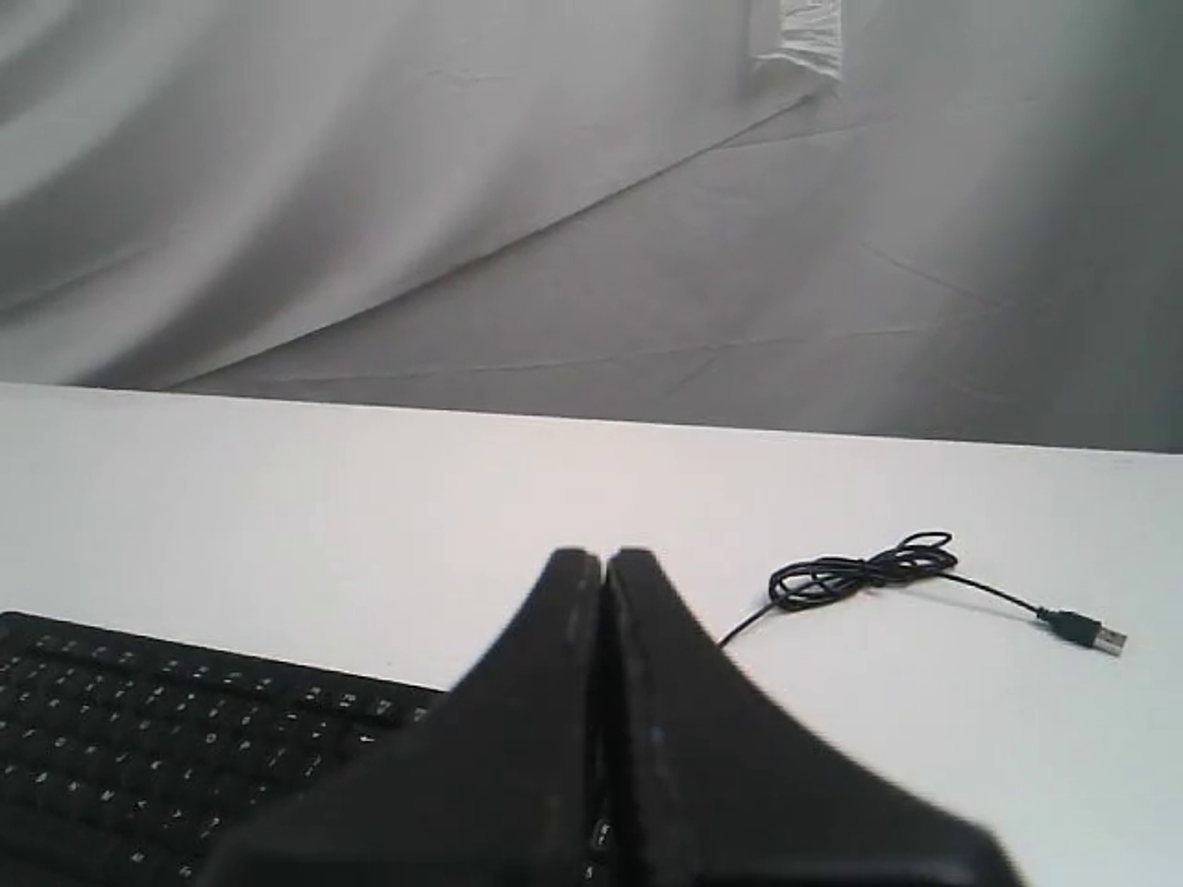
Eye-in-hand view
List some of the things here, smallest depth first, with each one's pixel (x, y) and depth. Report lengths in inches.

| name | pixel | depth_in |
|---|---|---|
| black keyboard | [126, 758] | 16.1 |
| black USB cable | [825, 581] | 20.4 |
| gray fabric curtain | [978, 233] | 39.7 |
| gray fabric curtain | [189, 189] | 47.4 |

